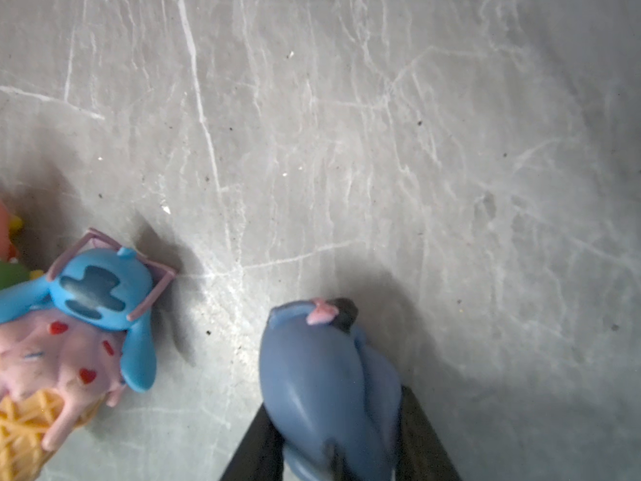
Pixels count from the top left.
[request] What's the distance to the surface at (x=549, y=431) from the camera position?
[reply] It's roughly 3.7 inches from the lens.
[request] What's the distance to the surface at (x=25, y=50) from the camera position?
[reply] It's roughly 5.6 inches from the lens.
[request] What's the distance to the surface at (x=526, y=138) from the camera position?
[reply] It's roughly 3.8 inches from the lens.
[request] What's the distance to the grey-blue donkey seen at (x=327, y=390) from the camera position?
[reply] It's roughly 3.0 inches from the lens.
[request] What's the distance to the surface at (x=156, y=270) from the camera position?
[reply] It's roughly 4.6 inches from the lens.
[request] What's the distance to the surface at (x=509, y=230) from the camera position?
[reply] It's roughly 3.8 inches from the lens.
